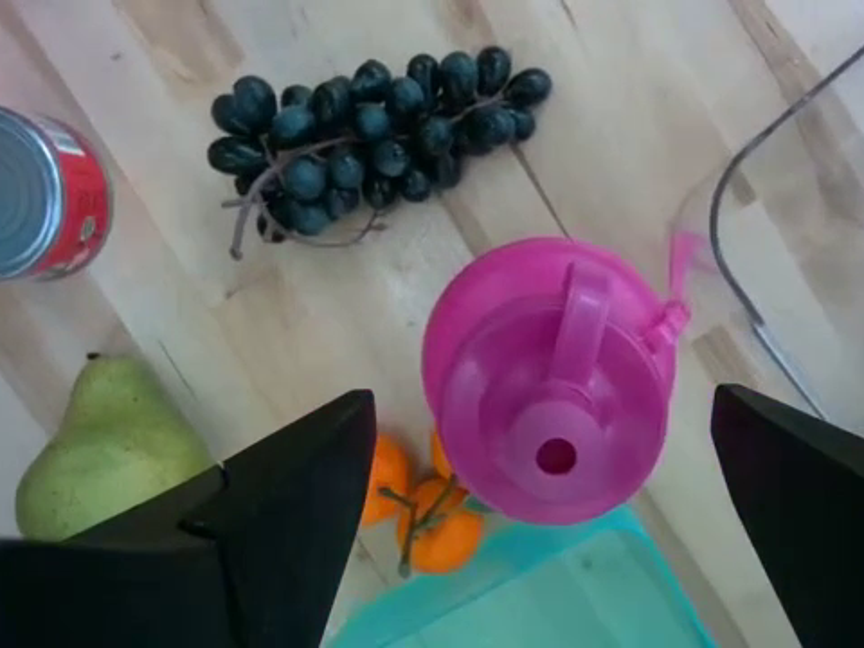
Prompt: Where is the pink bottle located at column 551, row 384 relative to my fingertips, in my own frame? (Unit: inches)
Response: Left: 0.1 inches; up: 0.3 inches; forward: 0.0 inches.

